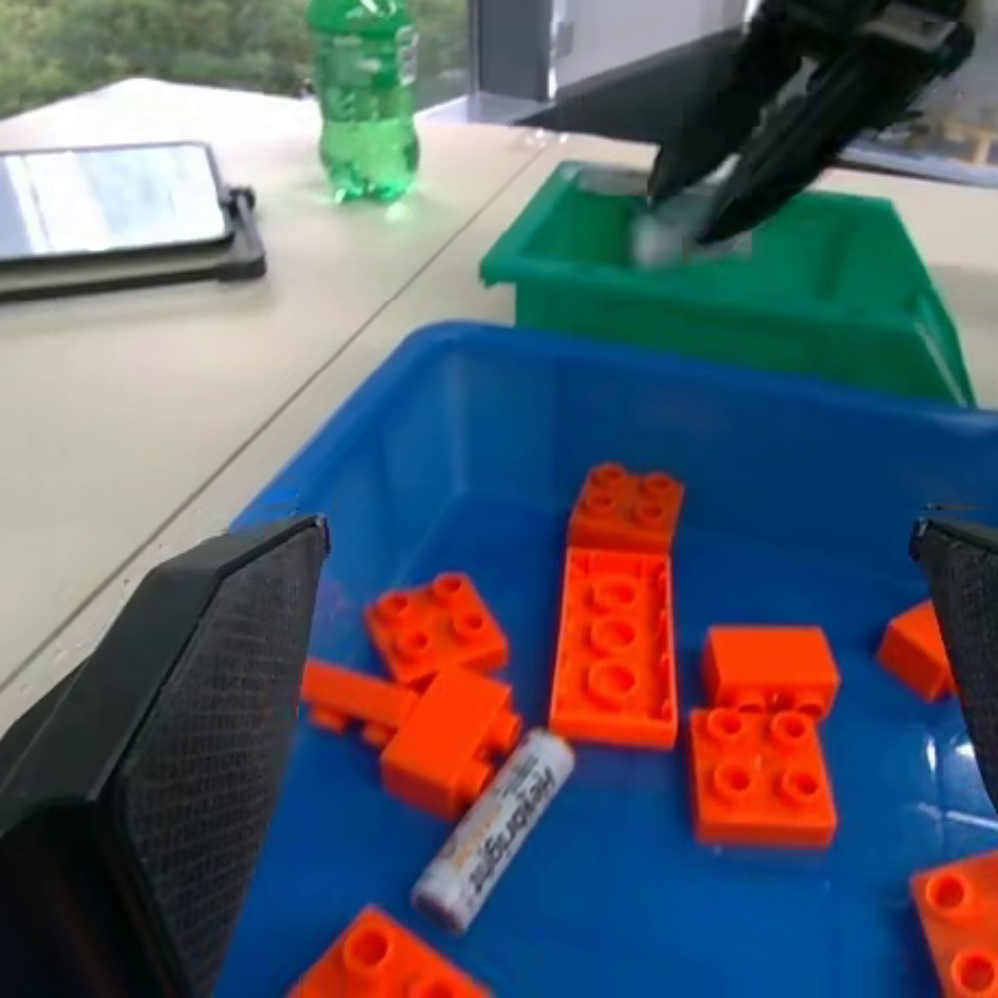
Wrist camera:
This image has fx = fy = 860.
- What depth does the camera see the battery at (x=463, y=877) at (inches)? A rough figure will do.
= 7
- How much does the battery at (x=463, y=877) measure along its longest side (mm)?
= 47
